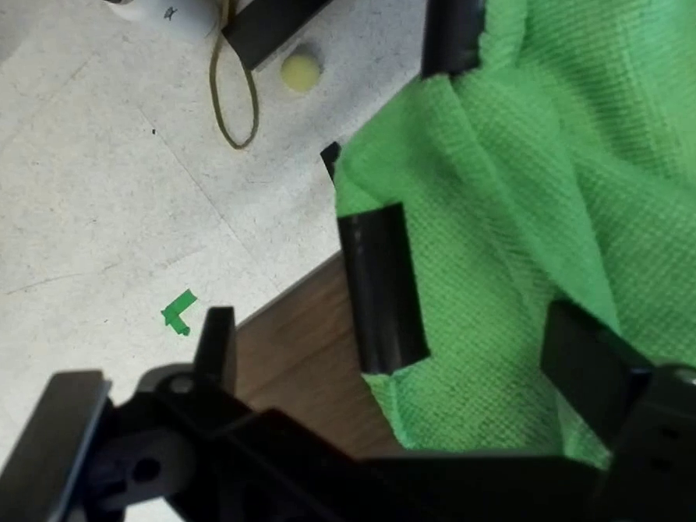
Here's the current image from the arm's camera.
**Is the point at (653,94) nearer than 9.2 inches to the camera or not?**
Yes

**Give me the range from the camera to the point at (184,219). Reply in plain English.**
Its depth is about 34.9 inches.

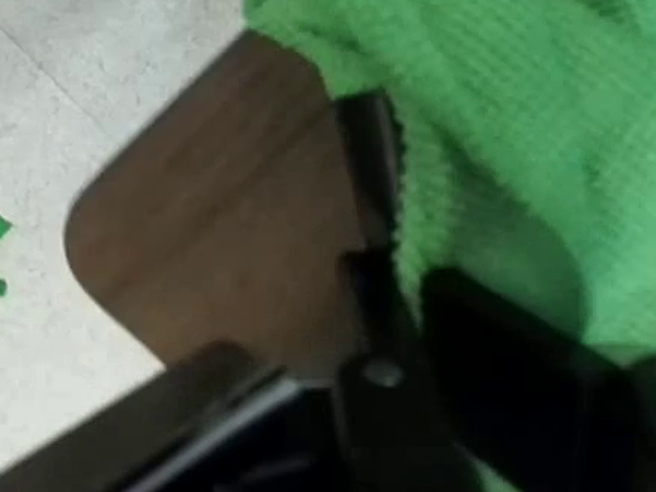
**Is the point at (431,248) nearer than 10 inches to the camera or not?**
Yes

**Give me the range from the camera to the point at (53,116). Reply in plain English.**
Its depth is about 35.4 inches.

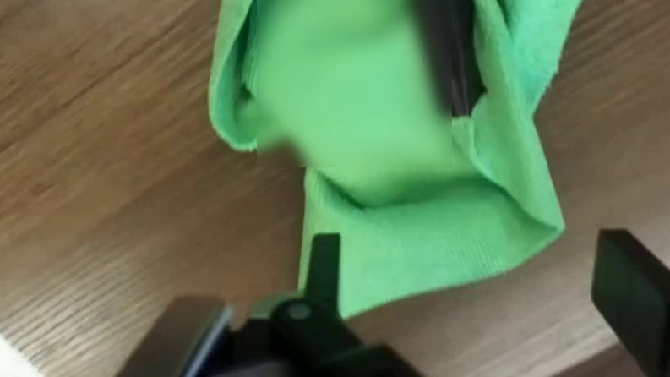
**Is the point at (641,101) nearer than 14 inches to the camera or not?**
Yes

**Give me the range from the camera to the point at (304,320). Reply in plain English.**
Its depth is about 4.6 inches.

